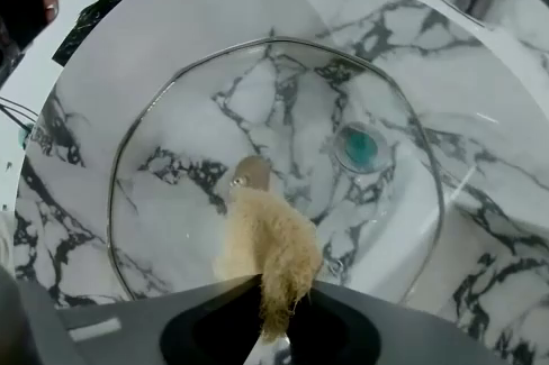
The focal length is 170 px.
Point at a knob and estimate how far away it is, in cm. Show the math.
Location: (250, 175)
Edges: (235, 169), (270, 174)
Size in pixels = sqrt((270 - 235)^2 + (174 - 169)^2) = 35 px
Real size: about 4.1 cm
Distance from the camera = focal length * real size / size in pixels = 170 * 4.1 / 35 = 19.9 cm
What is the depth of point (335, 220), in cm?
16.1
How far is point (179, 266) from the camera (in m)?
0.179
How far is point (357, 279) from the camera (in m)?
0.146
